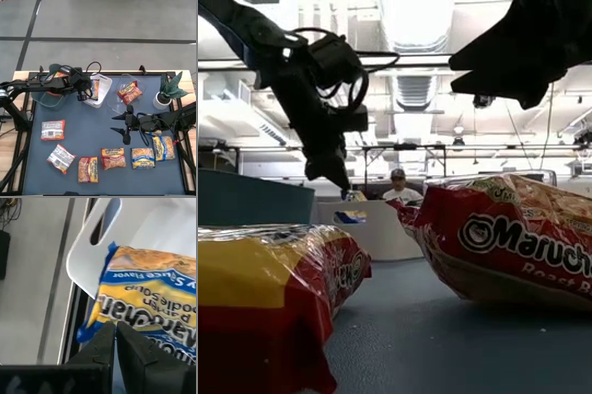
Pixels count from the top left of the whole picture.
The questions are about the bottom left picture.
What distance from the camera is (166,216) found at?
0.209 metres

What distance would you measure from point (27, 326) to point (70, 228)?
1.040 meters

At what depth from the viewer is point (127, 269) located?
14.3 centimetres

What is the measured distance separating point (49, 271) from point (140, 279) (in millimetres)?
1658

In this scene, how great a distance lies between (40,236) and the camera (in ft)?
6.136

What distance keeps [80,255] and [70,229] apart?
154.7 centimetres

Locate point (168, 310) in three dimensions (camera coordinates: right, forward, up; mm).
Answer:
(48, 120, -10)

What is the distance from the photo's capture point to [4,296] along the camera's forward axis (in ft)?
6.944

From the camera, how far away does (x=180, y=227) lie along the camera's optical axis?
0.201 m

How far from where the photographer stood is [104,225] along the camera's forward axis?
265 mm

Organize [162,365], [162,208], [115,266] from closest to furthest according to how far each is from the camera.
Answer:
[162,365], [115,266], [162,208]

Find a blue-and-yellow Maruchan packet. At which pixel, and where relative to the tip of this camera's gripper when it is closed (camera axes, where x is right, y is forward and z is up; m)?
(179, 301), offset (0.047, 0.016, 0.016)

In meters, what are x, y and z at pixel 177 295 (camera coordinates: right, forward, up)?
(0.058, 0.128, 0.000)

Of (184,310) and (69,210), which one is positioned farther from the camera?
(69,210)

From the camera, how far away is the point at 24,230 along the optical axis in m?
2.072

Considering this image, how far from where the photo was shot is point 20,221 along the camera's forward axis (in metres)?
2.150

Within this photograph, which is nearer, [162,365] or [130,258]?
[162,365]

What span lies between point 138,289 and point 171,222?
0.422ft
